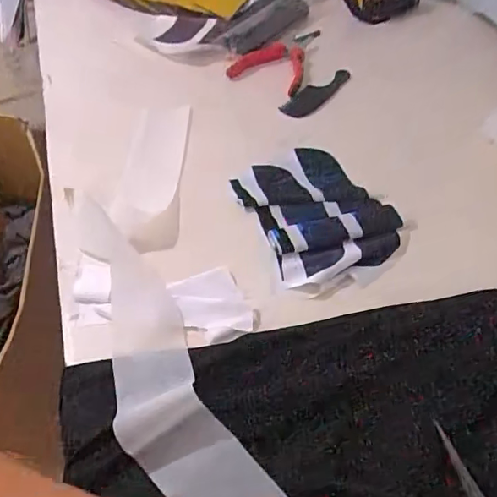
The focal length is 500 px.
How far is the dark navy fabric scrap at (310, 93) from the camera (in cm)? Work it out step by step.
Edge pixels: (288, 116), (344, 69)
Real span ≈ 10.9 cm
Span in the image = √((344 - 288)² + (116 - 69)²) = 73 px
Distance = focal length · real span / span in the image = 500 · 10.9 / 73 = 74.7 cm
